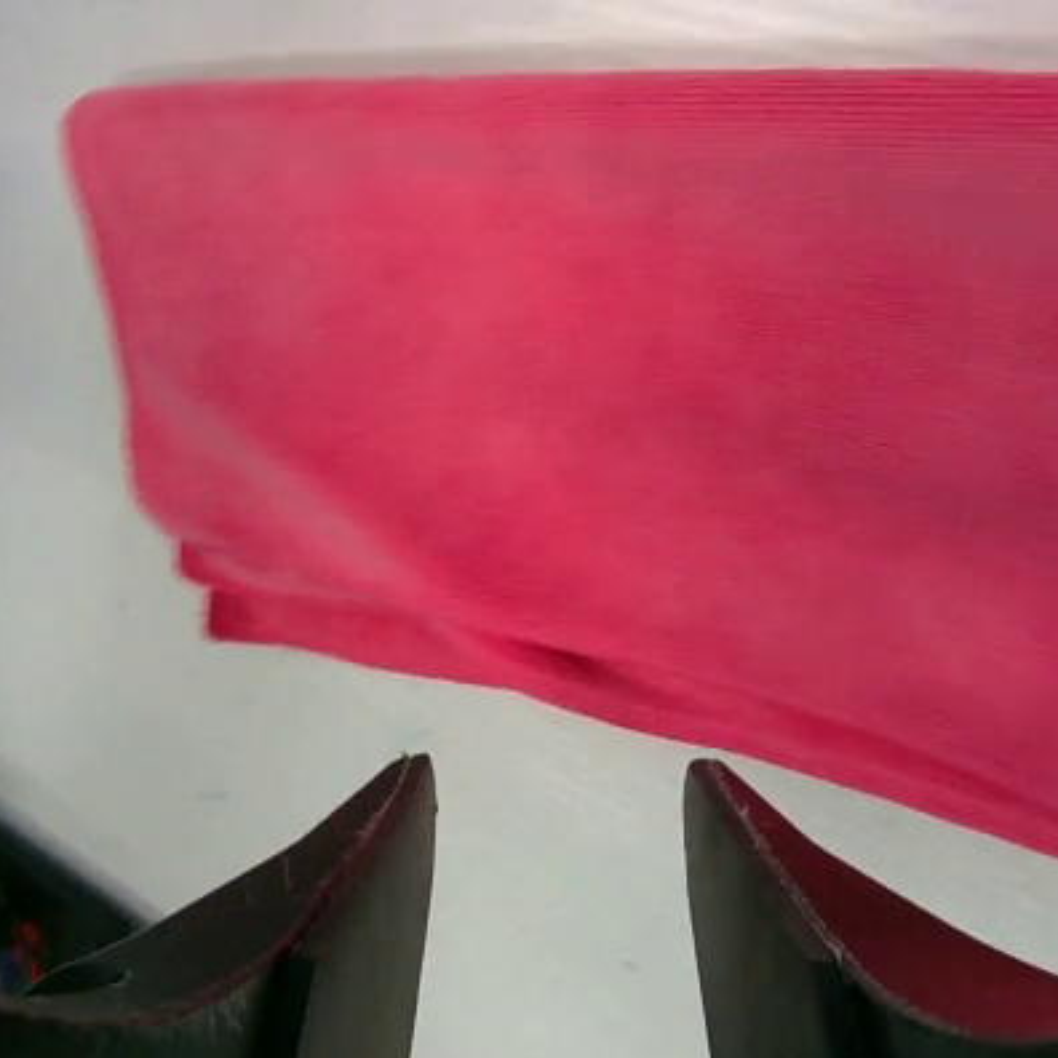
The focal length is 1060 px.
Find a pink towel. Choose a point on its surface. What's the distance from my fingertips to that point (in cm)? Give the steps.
Where the fingertips would meet: pixel (556, 784), depth ≈ 14.9 cm
Pink towel: pixel (826, 426), depth ≈ 21.7 cm
Ahead = object depth - fingertip depth = 21.7 - 14.9 = 6.8 cm
Right of the fingertips ≈ 5.5 cm
Down from the fingertips ≈ -6.6 cm
Total distance = √(ahead² + right² + down²) = √(6.8² + 5.5² + (-6.6)²) = 11.0 cm
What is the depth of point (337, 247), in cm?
27.0
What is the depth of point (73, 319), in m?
0.352
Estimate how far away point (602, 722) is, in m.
0.291
